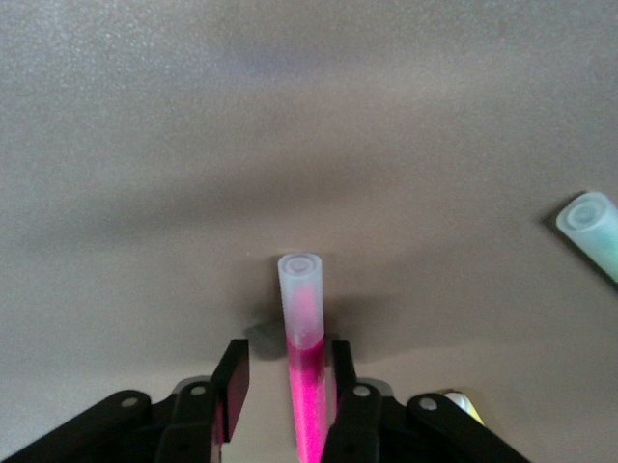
the pink marker at pixel (306, 348) z-depth	14.9 centimetres
the spot at (317, 33) z-depth	10.1 centimetres
the spot at (123, 144) z-depth	12.0 centimetres
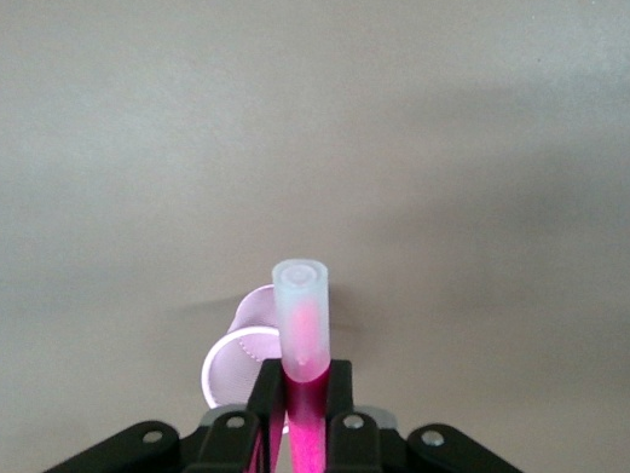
the pink marker at pixel (302, 333) z-depth	13.8 centimetres
the spot at (261, 194) z-depth	41.3 centimetres
the spot at (317, 282) z-depth	13.3 centimetres
